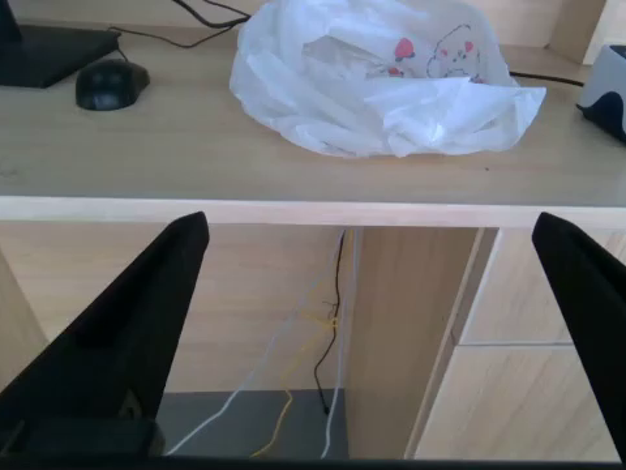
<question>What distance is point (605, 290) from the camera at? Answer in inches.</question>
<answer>3.6</answer>
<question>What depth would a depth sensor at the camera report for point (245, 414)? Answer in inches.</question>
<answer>41.0</answer>
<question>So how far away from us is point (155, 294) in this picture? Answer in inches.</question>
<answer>3.7</answer>
